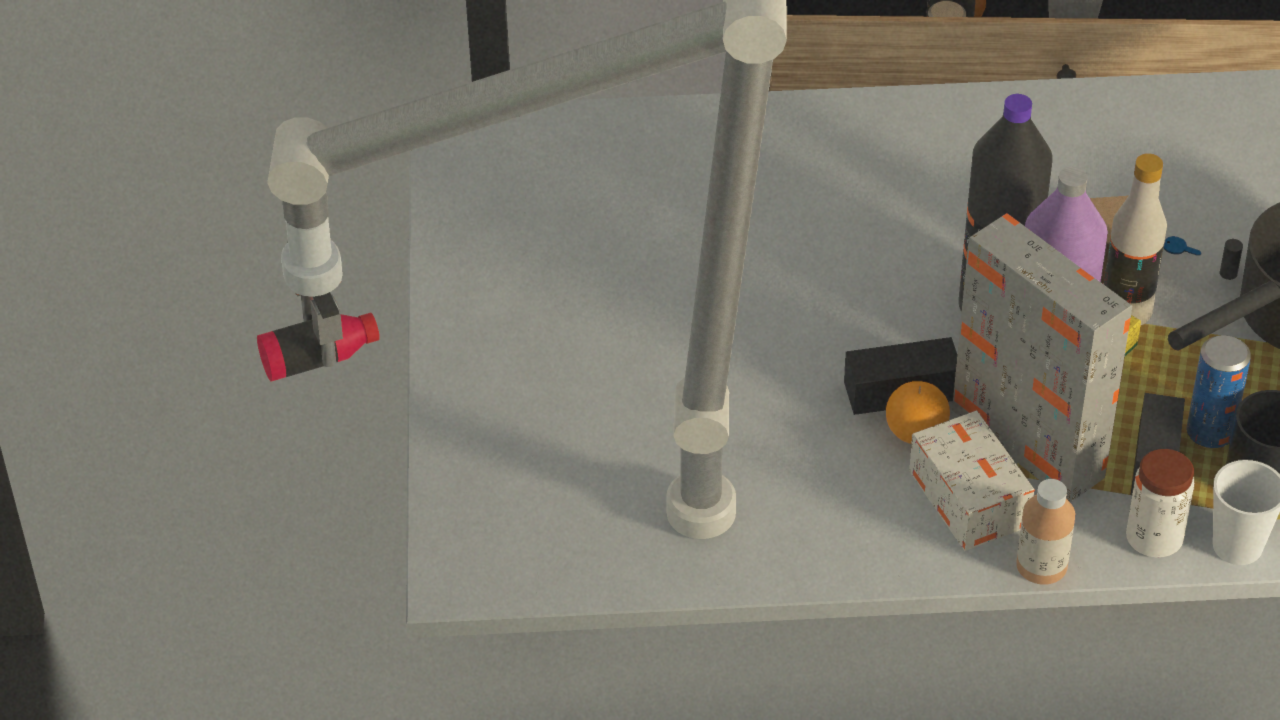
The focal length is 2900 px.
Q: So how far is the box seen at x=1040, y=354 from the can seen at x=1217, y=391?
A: roughly 0.7 feet
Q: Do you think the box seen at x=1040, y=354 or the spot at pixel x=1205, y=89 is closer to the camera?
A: the box seen at x=1040, y=354
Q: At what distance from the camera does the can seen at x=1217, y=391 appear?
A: roughly 10.3 feet
